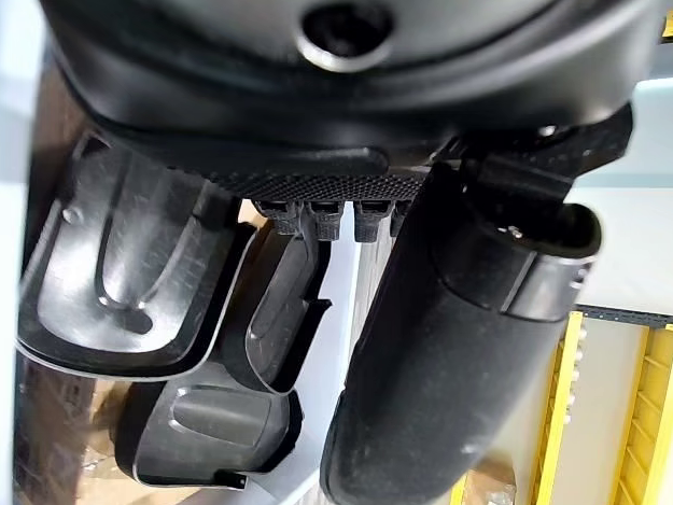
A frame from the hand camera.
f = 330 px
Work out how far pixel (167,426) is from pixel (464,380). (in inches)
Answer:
13.6 in.
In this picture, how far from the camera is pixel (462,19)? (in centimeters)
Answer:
4.2 cm.
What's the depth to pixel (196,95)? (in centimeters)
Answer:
5.1 cm.
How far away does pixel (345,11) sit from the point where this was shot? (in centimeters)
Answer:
4.2 cm.
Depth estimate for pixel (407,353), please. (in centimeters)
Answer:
6.9 cm.
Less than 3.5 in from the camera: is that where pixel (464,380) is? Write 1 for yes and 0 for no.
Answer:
1
